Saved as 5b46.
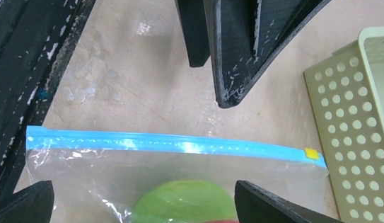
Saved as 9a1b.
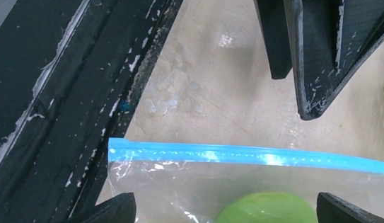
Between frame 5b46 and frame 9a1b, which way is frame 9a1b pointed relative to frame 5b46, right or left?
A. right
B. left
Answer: B
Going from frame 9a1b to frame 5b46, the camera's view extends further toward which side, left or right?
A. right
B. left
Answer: A
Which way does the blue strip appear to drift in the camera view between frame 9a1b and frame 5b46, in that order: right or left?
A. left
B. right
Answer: A
